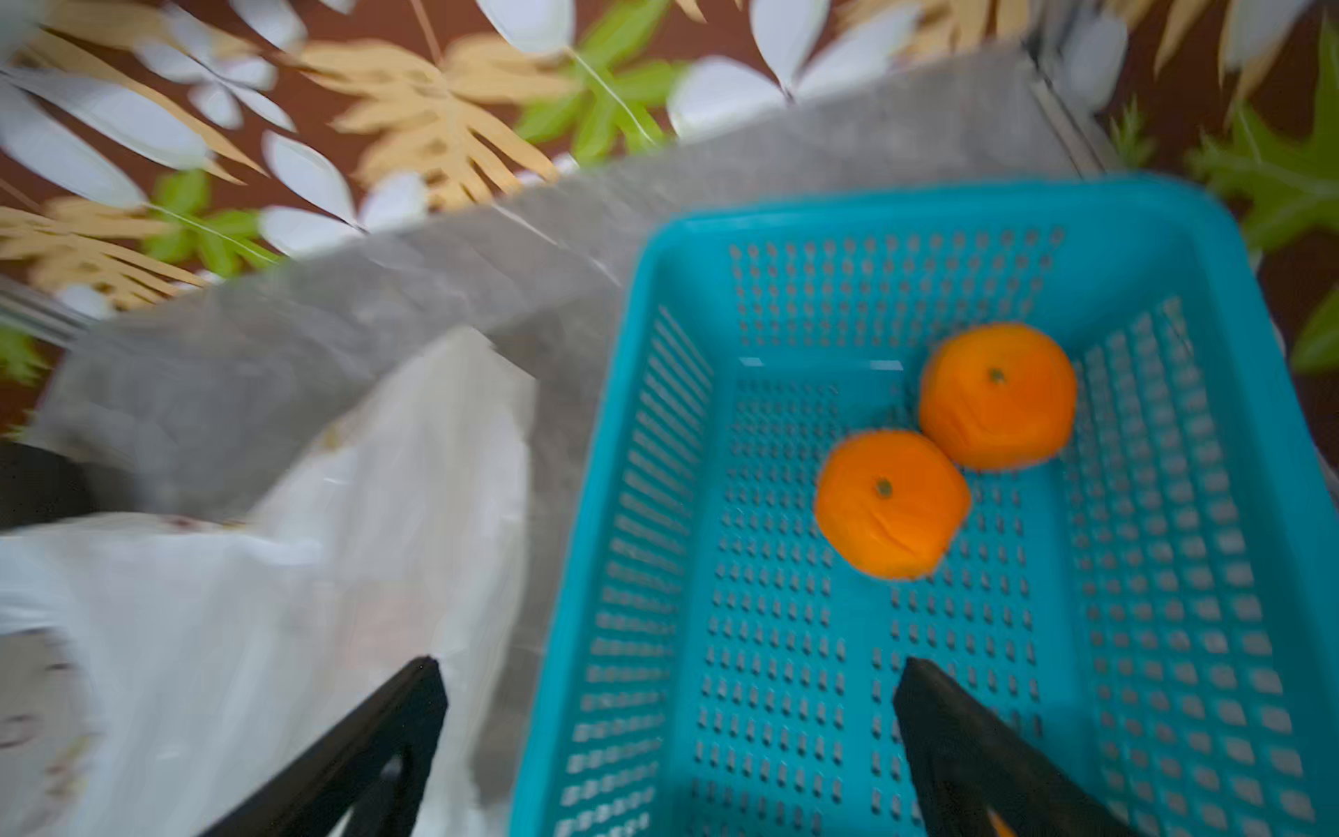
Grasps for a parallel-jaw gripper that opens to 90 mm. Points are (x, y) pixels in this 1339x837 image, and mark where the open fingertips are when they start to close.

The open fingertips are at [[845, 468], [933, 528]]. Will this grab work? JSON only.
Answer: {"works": false, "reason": "too_narrow"}

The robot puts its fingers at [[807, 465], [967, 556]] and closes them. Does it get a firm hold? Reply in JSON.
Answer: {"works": true}

